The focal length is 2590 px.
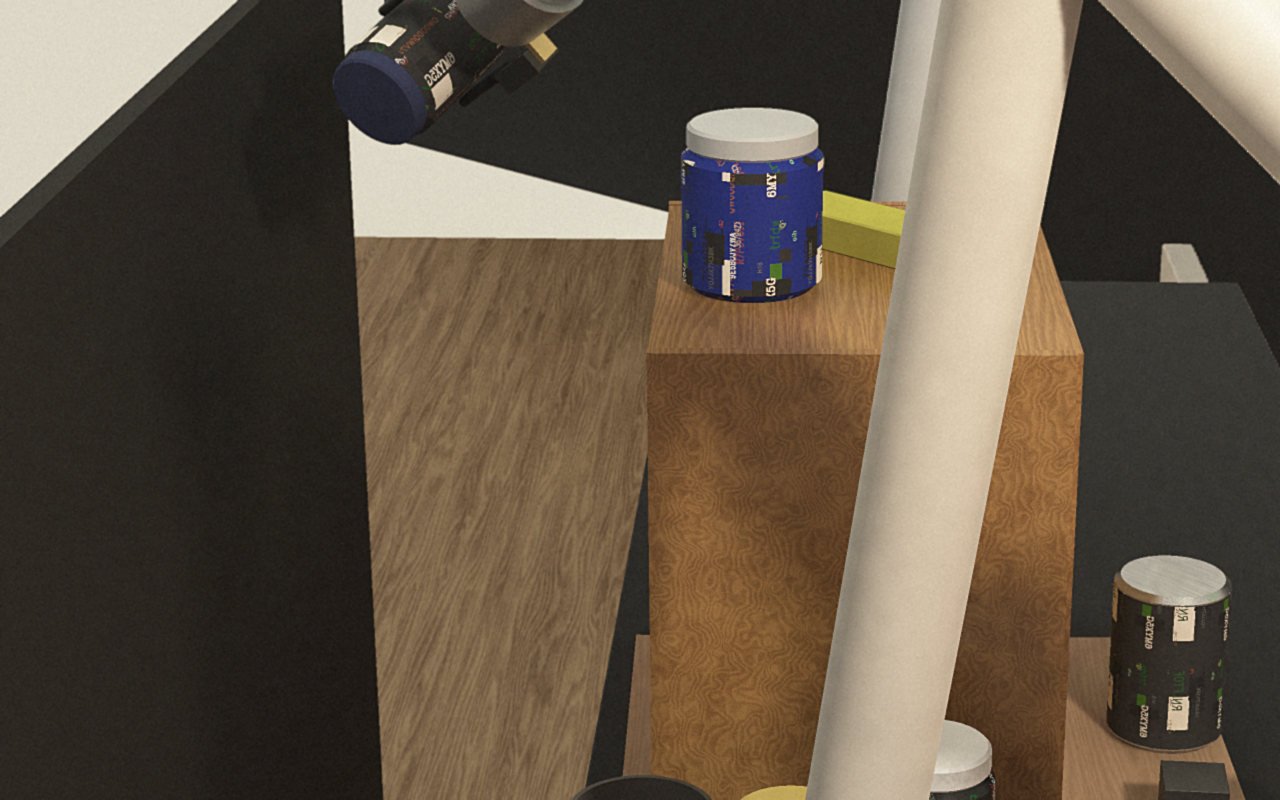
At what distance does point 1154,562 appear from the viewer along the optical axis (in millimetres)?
1676

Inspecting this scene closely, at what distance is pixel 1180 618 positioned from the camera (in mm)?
1625

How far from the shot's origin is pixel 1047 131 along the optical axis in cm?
107.3

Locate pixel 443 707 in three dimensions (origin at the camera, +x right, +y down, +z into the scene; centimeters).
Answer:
(-29.1, 45.5, 383.1)

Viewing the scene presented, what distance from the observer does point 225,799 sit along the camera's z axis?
6.944 ft

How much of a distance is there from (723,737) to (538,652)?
2.498 metres

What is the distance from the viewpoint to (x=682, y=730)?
4.993ft

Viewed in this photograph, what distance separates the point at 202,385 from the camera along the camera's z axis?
79.51 inches

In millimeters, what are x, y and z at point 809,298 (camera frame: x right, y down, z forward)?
(100, -60, 1535)

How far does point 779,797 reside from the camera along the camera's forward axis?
142.1cm

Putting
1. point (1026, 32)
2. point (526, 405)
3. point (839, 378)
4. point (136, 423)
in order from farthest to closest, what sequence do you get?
1. point (526, 405)
2. point (136, 423)
3. point (839, 378)
4. point (1026, 32)

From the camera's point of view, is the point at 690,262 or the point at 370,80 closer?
the point at 690,262

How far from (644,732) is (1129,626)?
32.1 centimetres

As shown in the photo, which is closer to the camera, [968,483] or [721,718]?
[968,483]

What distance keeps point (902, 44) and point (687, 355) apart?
0.484 metres

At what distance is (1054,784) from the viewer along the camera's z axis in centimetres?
152.1

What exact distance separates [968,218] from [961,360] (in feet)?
0.211
